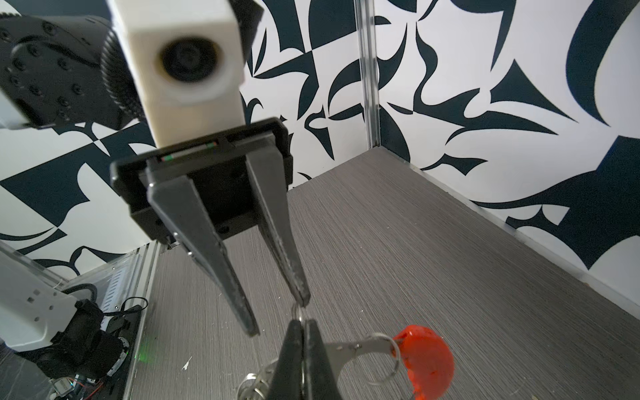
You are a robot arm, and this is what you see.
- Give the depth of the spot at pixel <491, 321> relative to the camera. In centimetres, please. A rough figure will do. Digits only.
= 31
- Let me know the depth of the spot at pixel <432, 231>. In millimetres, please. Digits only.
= 439
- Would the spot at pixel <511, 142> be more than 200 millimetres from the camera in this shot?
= yes
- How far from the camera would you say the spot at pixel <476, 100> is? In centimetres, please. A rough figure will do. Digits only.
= 39
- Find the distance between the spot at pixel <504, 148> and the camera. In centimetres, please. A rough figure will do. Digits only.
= 39
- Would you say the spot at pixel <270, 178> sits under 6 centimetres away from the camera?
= no
